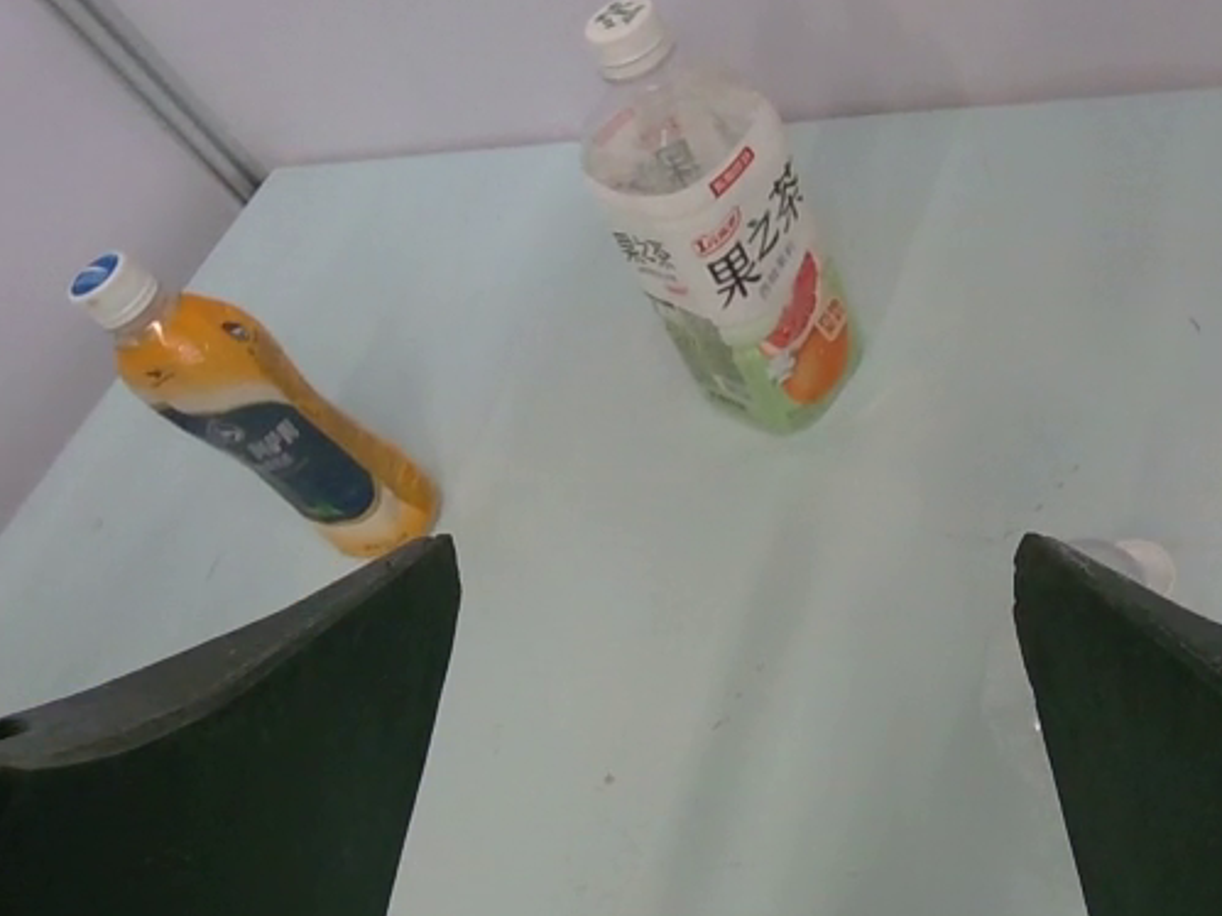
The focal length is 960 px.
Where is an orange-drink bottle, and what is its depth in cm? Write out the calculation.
Position in the image: (199, 358)
Endpoints: (216, 450), (286, 358)
Size in the image = √((286 − 216)² + (450 − 358)²) = 116 px
Actual size ≈ 5.5 cm
Distance from the camera = focal length × actual size / size in the image = 960 × 5.5 / 116 = 45.5 cm
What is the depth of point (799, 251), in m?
0.438
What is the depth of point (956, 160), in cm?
58.9
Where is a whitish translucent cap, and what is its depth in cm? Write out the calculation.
Position in the image: (628, 37)
Endpoints: (610, 2), (645, 72)
Size in the image = √((645 − 610)² + (72 − 2)²) = 78 px
Actual size ≈ 3.1 cm
Distance from the camera = focal length × actual size / size in the image = 960 × 3.1 / 78 = 38.2 cm
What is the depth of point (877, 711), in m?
0.414
